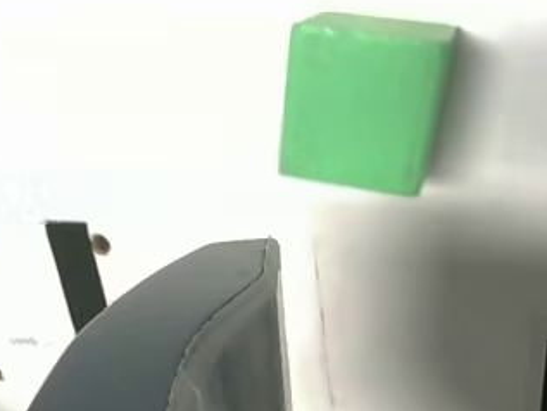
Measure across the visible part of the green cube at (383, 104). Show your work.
True size ≈ 3.9 cm
Opposite edges: (287, 92), (438, 111)
Size in the image = √((438 − 287)² + (111 − 92)²) = 152 px
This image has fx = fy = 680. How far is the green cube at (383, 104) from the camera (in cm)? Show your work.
Depth = focal length × true size / size in the image = 680 × 3.9 / 152 = 17.4 cm
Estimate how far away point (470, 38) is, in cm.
19.4
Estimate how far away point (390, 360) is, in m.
0.253
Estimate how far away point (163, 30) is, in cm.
21.9
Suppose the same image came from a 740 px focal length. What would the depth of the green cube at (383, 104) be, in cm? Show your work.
Depth = focal length × true size / size in the image = 740 × 3.9 / 152 = 19.0 cm
